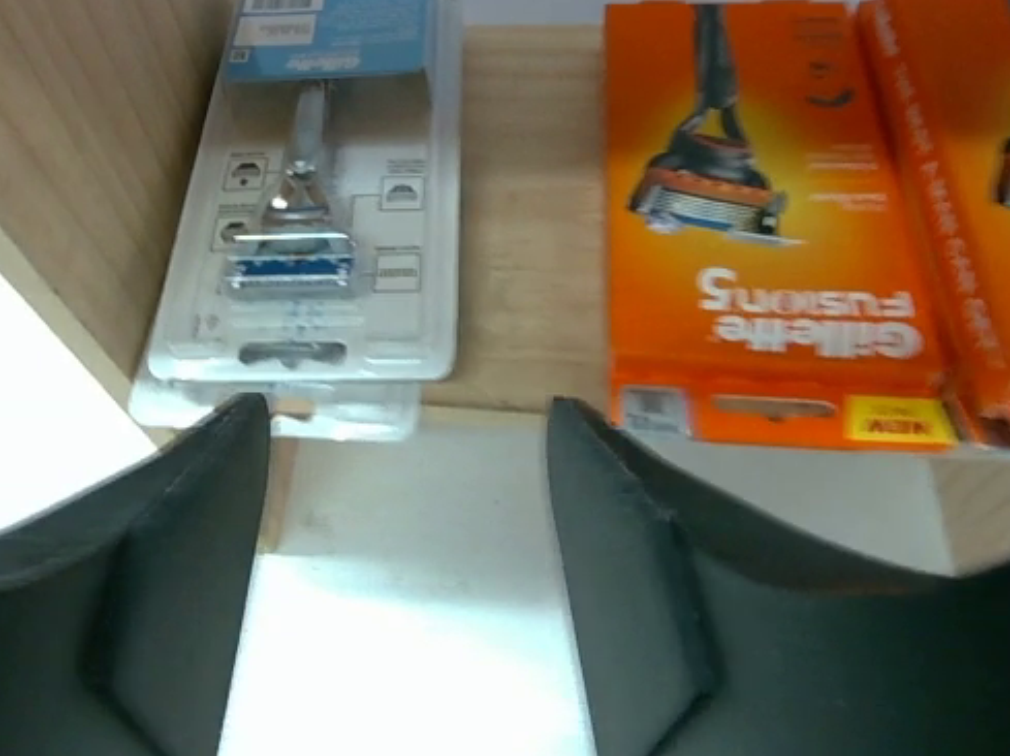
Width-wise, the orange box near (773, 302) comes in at 10cm.
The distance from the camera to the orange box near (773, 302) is 26cm.
